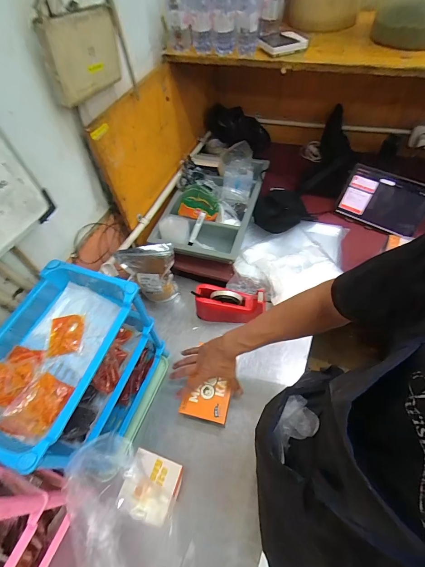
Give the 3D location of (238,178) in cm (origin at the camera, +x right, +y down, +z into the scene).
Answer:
(9.0, -36.9, 97.3)

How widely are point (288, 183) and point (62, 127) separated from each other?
0.766 m

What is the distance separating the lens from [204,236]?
3.007 ft

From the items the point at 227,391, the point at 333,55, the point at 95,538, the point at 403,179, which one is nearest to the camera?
the point at 95,538

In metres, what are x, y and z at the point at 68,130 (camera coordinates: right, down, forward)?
(-0.314, -0.333, 0.603)

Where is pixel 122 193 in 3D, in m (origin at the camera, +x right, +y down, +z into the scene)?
(-0.247, -0.247, 0.761)

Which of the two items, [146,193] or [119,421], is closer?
[119,421]

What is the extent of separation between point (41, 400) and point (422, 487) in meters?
0.484

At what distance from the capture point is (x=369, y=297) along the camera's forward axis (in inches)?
13.58

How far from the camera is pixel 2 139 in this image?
0.441 meters

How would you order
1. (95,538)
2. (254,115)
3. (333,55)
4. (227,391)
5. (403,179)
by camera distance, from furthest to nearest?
(254,115) → (403,179) → (333,55) → (227,391) → (95,538)

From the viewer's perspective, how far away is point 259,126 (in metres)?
1.272

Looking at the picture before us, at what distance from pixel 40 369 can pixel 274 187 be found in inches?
37.54

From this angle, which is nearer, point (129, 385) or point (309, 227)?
point (129, 385)

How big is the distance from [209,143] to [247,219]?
0.439 meters

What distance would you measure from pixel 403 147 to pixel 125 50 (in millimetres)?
1002

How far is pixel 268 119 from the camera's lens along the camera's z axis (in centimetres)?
121.3

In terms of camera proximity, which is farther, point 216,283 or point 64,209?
point 216,283

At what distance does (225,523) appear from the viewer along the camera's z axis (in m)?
0.572

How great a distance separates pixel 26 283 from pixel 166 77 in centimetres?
73.2

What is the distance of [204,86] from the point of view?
1.039m

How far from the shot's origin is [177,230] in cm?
90.0

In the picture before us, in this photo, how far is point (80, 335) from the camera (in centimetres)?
51.4
